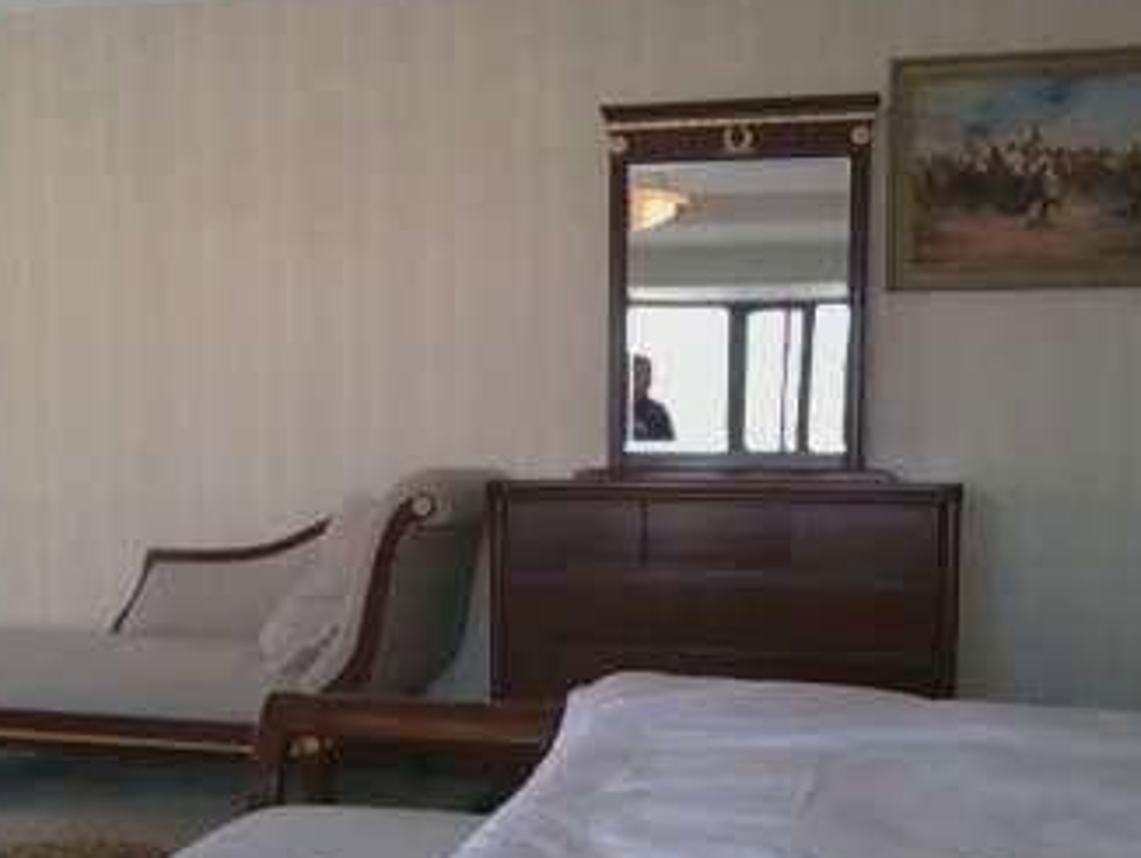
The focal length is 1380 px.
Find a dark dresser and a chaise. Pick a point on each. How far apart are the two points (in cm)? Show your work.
Dark dresser: at (743, 576), depth ~ 333.8 cm
Chaise: at (344, 604), depth ~ 336.6 cm
Gap in the image plane ~ 97.1 cm
Depth gap = 336.6 - 333.8 = 2.8 cm
Straight-line distance = sqrt(gap in the image plane**2 + depth gap**2) = sqrt(97.1**2 + 2.8**2) = 97.1 cm
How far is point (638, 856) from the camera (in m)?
1.14
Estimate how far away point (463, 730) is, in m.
1.93
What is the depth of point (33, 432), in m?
4.20
